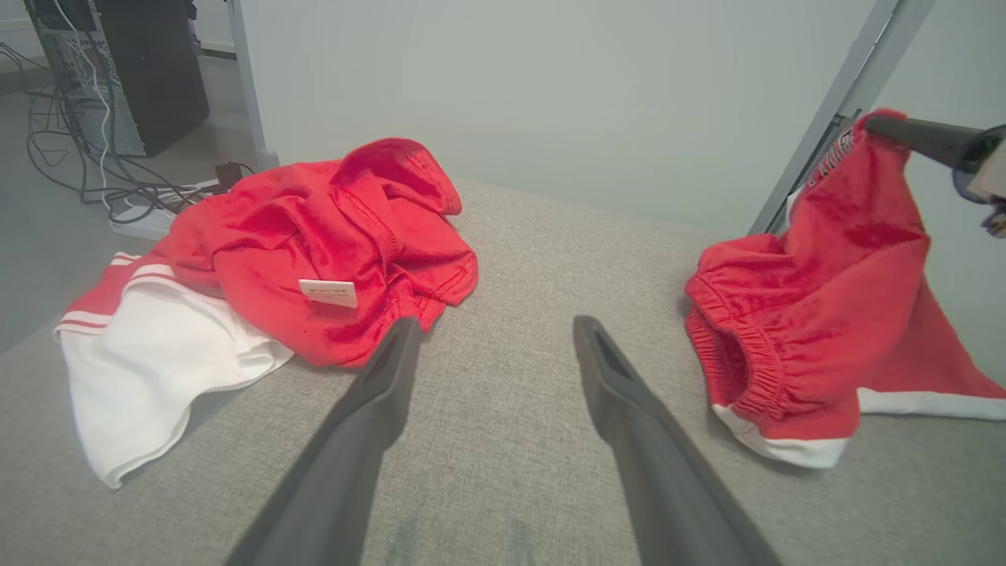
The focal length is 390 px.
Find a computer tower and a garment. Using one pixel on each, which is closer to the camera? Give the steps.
Computer tower: pixel (137, 28), depth ≈ 106.7 cm
Garment: pixel (822, 332), depth ≈ 21.1 cm
Depths: 21.1 < 106.7
Answer: garment
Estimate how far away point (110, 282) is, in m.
0.23
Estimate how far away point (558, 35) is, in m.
0.58
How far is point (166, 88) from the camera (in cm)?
123.9
